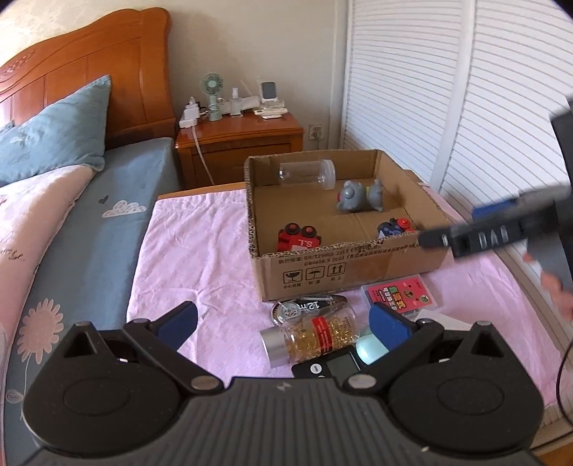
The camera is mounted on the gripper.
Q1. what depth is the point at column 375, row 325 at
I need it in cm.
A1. Its depth is about 12.5 cm.

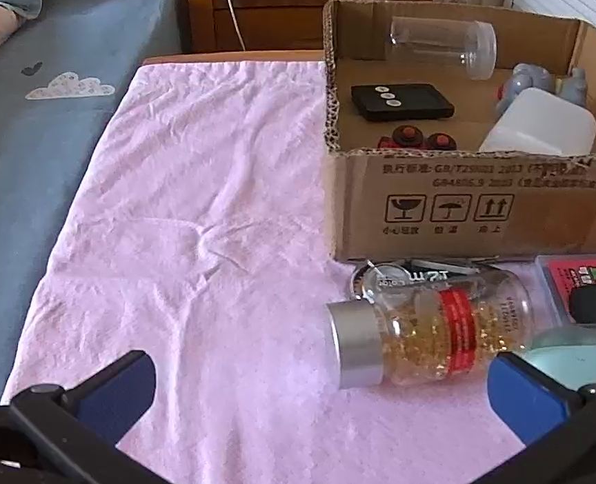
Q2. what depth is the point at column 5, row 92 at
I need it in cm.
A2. Its depth is about 62.0 cm.

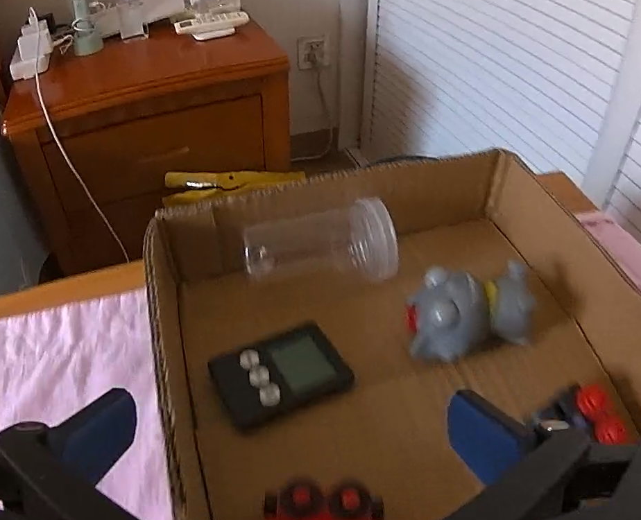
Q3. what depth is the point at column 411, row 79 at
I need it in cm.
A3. Its depth is about 110.4 cm.

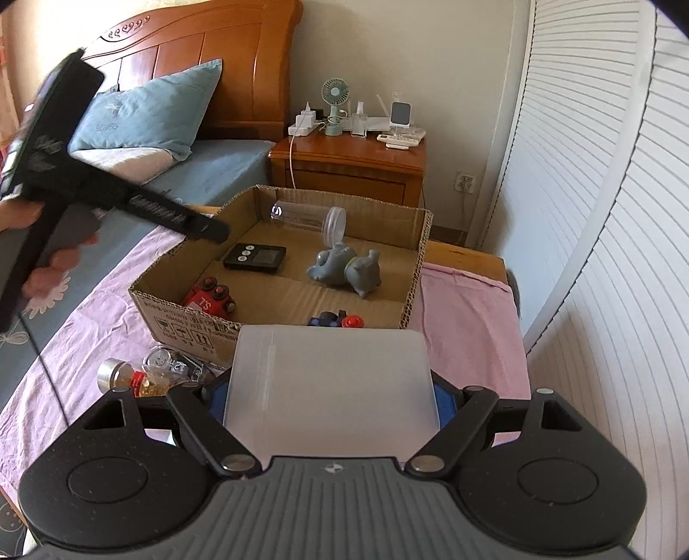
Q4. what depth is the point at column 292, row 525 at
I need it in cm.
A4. Its depth is about 4.1 cm.

